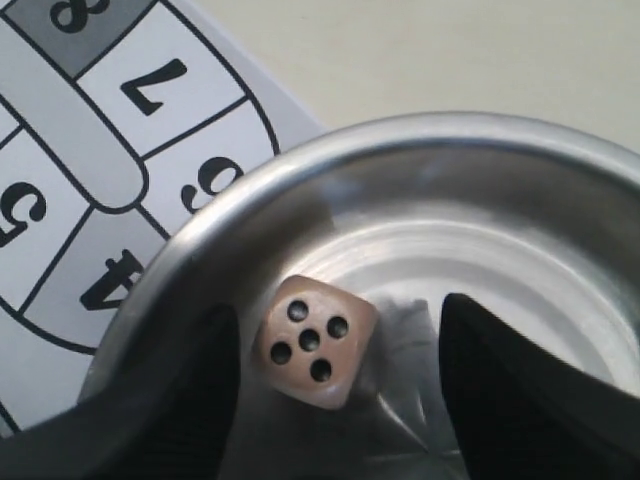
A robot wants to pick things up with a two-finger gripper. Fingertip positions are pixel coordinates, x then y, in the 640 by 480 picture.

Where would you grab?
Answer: [[284, 441], [347, 242]]

